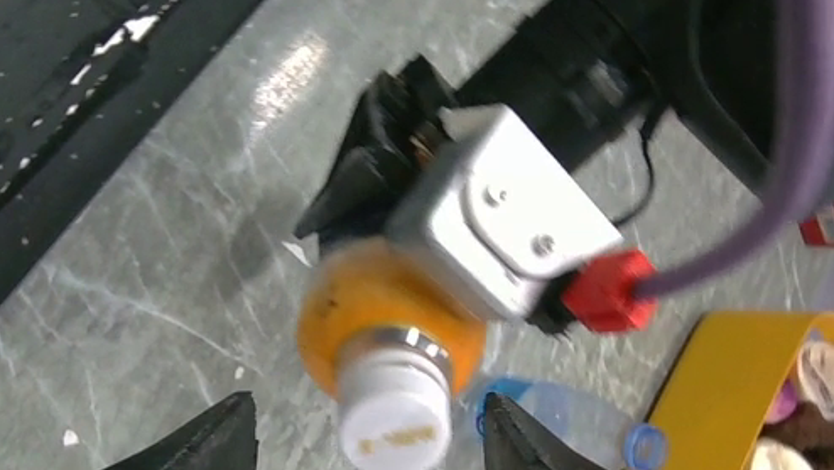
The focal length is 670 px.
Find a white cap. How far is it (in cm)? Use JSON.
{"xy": [395, 431], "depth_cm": 17.6}
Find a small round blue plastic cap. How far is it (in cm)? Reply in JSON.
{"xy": [645, 442], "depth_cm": 42.7}
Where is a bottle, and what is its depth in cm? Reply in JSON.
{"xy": [387, 344], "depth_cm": 18.8}
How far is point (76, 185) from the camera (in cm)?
37.0
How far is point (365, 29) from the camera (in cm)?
44.5
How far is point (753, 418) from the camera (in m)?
0.584
